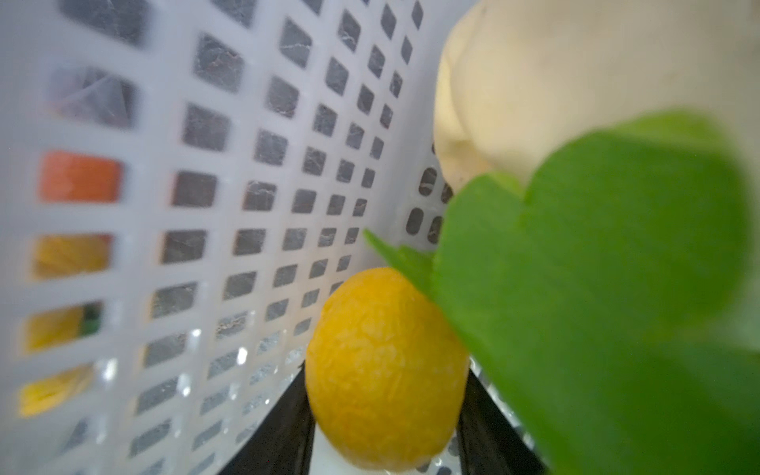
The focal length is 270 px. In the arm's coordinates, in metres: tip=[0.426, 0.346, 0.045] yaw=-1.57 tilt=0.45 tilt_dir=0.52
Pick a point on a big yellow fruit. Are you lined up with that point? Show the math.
Big yellow fruit: at (386, 353)
Spot straight below the gripper: (381, 381)
Error right in the picture ≈ 0.008 m
Error up in the picture ≈ 0.025 m
Picture right, in the arm's axes = (cos(yaw), sin(yaw)) = (cos(-1.57), sin(-1.57)) = (0.001, -1.000)
Picture up, in the arm's axes = (-sin(yaw), cos(yaw)) = (1.000, 0.001)
Move = error right × picture right + error up × picture up = 0.008 × (0.001, -1.000) + 0.025 × (1.000, 0.001) = (0.025, -0.008) m
New position = tip + move = (0.426, 0.346) + (0.025, -0.008) = (0.451, 0.338) m
Length of the move = √(0.025² + (-0.008)²) = 0.026 m
Lined up (within 0.02 m)? 0.026 ≥ 0.02, so no
